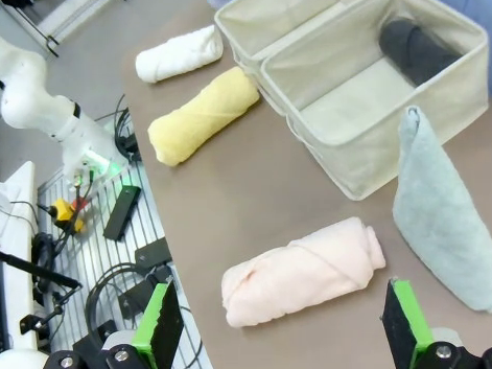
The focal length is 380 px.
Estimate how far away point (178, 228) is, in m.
0.65
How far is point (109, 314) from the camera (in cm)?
80.2
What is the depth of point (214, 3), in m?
0.80
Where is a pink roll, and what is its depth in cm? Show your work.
Location: (328, 264)
Opposite edges: (223, 303), (378, 244)
Apparent span = sqrt((378 - 223)^2 + (303 - 244)^2) = 166 px
True span ≈ 21.2 cm
Distance from the camera = focal length * true span / apparent span = 380 * 21.2 / 166 = 48.5 cm
